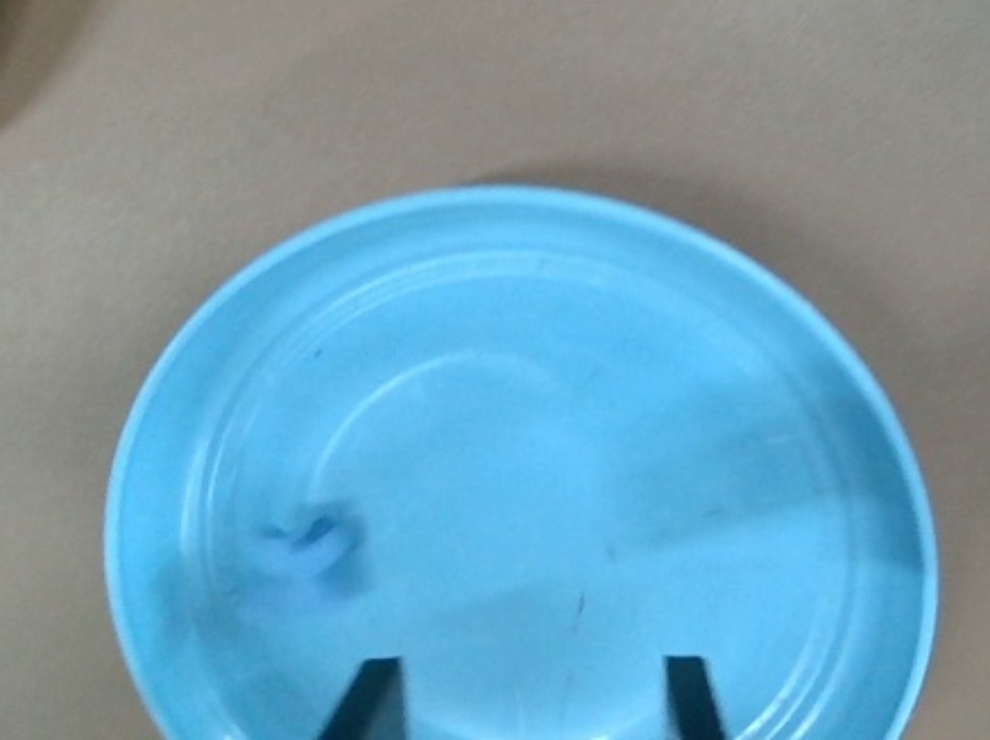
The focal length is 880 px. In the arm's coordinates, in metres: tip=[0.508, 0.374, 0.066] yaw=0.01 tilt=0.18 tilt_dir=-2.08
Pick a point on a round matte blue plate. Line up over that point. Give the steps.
Round matte blue plate: at (542, 403)
Where the gripper would land: (566, 548)
Offset right in the picture ≈ -0.006 m
Offset up in the picture ≈ 0.039 m
Picture right, in the arm's axes = (cos(yaw), sin(yaw)) = (cos(0.01), sin(0.01)) = (1.000, 0.010)
Picture up, in the arm's axes = (-sin(yaw), cos(yaw)) = (-0.010, 1.000)
Move = offset right × picture right + offset up × picture up = -0.006 × (1.000, 0.010) + 0.039 × (-0.010, 1.000) = (-0.006, 0.039) m
New position = tip + move = (0.508, 0.374) + (-0.006, 0.039) = (0.502, 0.413) m
Distance to move = √((-0.006)² + 0.039²) = 0.039 m
Lined up to begin with (within 0.02 m)? 0.039 ≥ 0.02, so no
